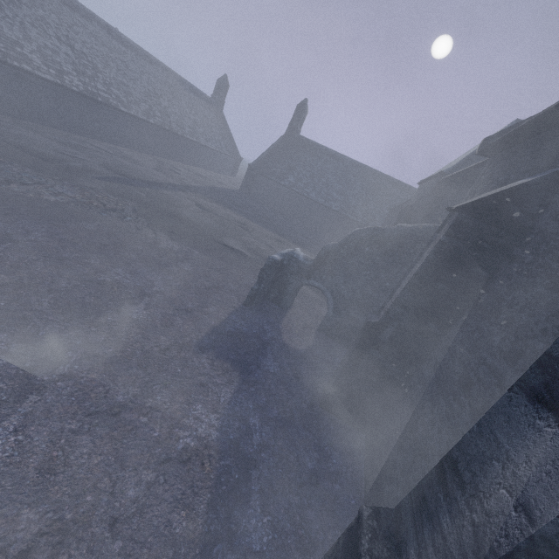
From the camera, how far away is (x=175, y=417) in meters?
4.52

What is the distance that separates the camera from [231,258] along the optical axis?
12.0 m

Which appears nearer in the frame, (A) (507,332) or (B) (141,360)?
(A) (507,332)

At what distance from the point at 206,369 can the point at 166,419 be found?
4.56 ft

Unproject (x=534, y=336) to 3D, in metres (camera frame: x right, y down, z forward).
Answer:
(2.81, 0.63, 3.08)

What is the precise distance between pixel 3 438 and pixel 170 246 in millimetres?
7764

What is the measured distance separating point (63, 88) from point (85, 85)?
2.07 metres

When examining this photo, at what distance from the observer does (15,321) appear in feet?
15.8

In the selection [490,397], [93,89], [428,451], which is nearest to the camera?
[490,397]

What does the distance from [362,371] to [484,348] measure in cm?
240

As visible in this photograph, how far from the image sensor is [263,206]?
30578 millimetres

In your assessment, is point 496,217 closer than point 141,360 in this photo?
Yes

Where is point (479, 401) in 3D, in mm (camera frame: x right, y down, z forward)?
(2399, 1464, 3359)

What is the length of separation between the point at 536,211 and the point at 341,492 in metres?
5.39

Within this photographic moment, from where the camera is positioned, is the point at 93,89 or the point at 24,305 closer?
the point at 24,305

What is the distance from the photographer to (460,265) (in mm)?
4738

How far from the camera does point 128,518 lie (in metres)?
3.20

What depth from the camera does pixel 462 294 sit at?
4.84m

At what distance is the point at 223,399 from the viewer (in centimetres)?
525

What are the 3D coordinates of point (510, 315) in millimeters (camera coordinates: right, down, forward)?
(3008, 472, 3639)

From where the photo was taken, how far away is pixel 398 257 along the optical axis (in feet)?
26.8

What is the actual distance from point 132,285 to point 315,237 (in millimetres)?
21875

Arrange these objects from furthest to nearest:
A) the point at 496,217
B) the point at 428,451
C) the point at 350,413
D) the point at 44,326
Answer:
the point at 350,413, the point at 44,326, the point at 496,217, the point at 428,451
